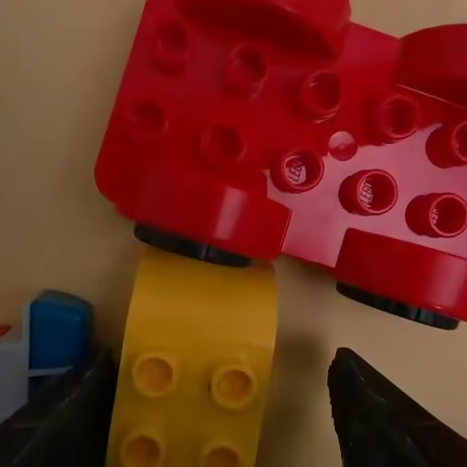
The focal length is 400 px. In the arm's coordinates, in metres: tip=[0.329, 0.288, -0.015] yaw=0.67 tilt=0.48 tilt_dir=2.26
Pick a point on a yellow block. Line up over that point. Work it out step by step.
Yellow block: pixel (189, 371)
Where the gripper would land: (219, 371)
Error right in the image ≈ -0.006 m
Error up in the image ≈ 0.006 m
Image right, in the arm's axes = (cos(yaw), sin(yaw)) = (cos(0.67), sin(0.67)) = (0.784, 0.621)
Image up, in the arm's axes = (-sin(yaw), cos(yaw)) = (-0.621, 0.784)
Move = error right × image right + error up × image up = -0.006 × (0.784, 0.621) + 0.006 × (-0.621, 0.784) = (-0.008, 0.001) m
Target = tip + move = (0.329, 0.288) + (-0.008, 0.001) = (0.321, 0.289) m
Length of the move = √((-0.008)² + 0.001²) = 0.008 m
Already lined up (within 0.02 m)? 0.008 < 0.02, so yes
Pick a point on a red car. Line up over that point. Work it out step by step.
Red car: pixel (341, 146)
Where the gripper would land: (219, 371)
Error right in the image ≈ 0.025 m
Error up in the image ≈ 0.051 m
Image right, in the arm's axes = (cos(yaw), sin(yaw)) = (cos(0.67), sin(0.67)) = (0.784, 0.621)
Image up, in the arm's axes = (-sin(yaw), cos(yaw)) = (-0.621, 0.784)
Move = error right × image right + error up × image up = 0.025 × (0.784, 0.621) + 0.051 × (-0.621, 0.784) = (-0.012, 0.056) m
Target = tip + move = (0.329, 0.288) + (-0.012, 0.056) = (0.317, 0.344) m
Length of the move = √((-0.012)² + 0.056²) = 0.057 m
Already lined up (within 0.02 m)? 0.057 ≥ 0.02, so no
